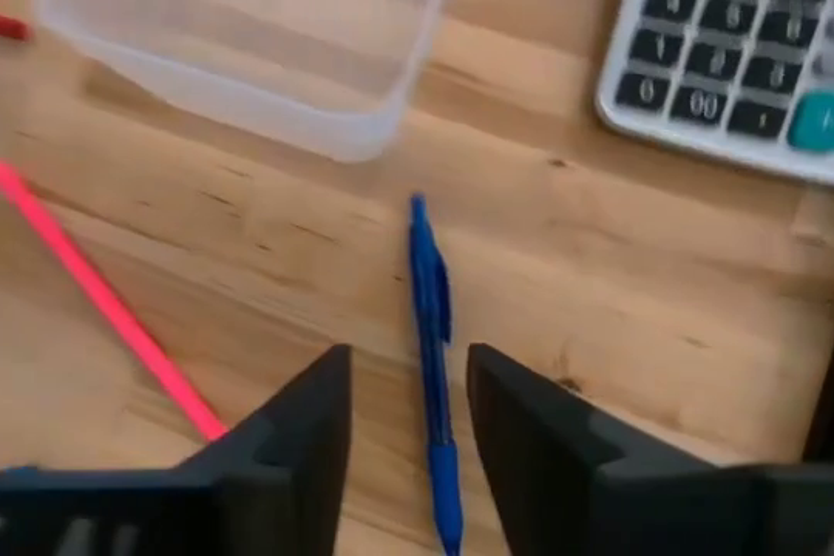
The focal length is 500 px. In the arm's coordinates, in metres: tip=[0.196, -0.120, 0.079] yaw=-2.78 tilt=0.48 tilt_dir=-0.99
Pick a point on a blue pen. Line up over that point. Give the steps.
Blue pen: pixel (434, 366)
Spot straight below the gripper: (420, 349)
Offset right in the picture ≈ 0.006 m
Offset up in the picture ≈ -0.008 m
Picture right, in the arm's axes = (cos(yaw), sin(yaw)) = (cos(-2.78), sin(-2.78)) = (-0.935, -0.354)
Picture up, in the arm's axes = (-sin(yaw), cos(yaw)) = (0.354, -0.935)
Move = offset right × picture right + offset up × picture up = 0.006 × (-0.935, -0.354) + (-0.008) × (0.354, -0.935) = (-0.008, 0.005) m
Target = tip + move = (0.196, -0.120) + (-0.008, 0.005) = (0.188, -0.115) m
Distance to move = √((-0.008)² + 0.005²) = 0.009 m
Already lined up (within 0.02 m)? 0.009 < 0.02, so yes
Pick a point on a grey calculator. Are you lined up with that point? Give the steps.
Grey calculator: pixel (729, 70)
Spot straight below the gripper: (420, 349)
Offset right in the picture ≈ 0.122 m
Offset up in the picture ≈ 0.109 m
Picture right, in the arm's axes = (cos(yaw), sin(yaw)) = (cos(-2.78), sin(-2.78)) = (-0.935, -0.354)
Picture up, in the arm's axes = (-sin(yaw), cos(yaw)) = (0.354, -0.935)
Move = offset right × picture right + offset up × picture up = 0.122 × (-0.935, -0.354) + 0.109 × (0.354, -0.935) = (-0.075, -0.145) m
Target = tip + move = (0.196, -0.120) + (-0.075, -0.145) = (0.121, -0.265) m
Distance to move = √((-0.075)² + (-0.145)²) = 0.163 m
Lined up (within 0.02 m)? 0.163 ≥ 0.02, so no
